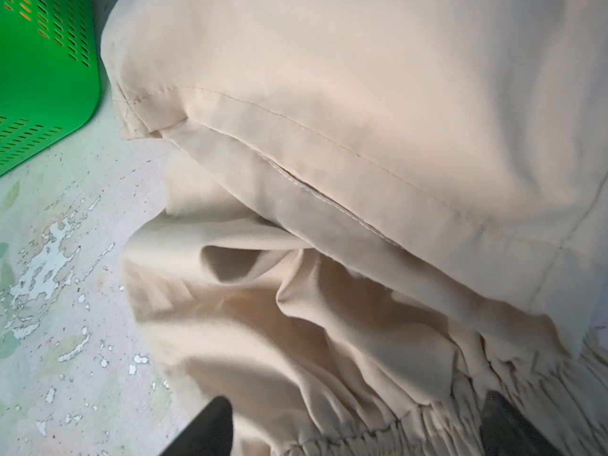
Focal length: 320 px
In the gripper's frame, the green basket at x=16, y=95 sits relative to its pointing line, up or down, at 6 centimeters up.
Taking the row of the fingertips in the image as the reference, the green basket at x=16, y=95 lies above it.
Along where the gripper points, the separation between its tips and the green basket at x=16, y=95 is 20 centimeters.
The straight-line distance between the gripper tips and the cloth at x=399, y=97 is 11 centimeters.
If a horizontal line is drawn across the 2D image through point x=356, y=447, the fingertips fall above it.
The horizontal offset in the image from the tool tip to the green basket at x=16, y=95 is 25 centimeters to the left.
